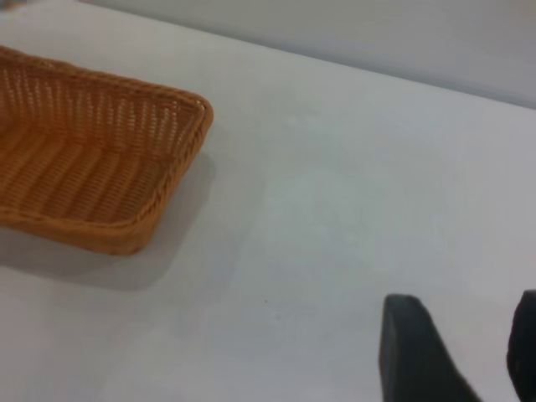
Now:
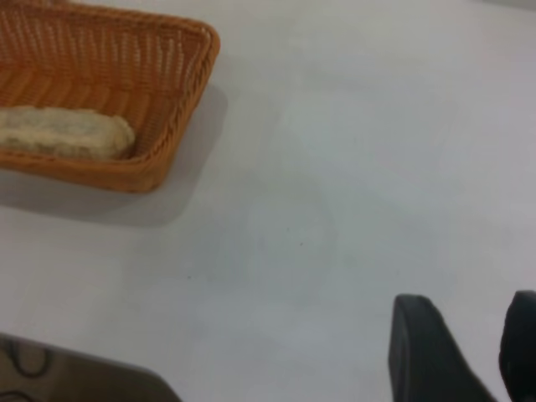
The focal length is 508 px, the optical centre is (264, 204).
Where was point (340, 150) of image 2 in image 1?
[322, 224]
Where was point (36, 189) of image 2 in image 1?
[17, 245]
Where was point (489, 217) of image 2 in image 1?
[464, 300]
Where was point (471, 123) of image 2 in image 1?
[449, 206]
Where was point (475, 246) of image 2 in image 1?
[450, 329]
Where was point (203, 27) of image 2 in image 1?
[198, 100]
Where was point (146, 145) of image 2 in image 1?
[132, 207]
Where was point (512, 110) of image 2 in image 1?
[487, 197]
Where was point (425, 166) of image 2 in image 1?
[403, 245]
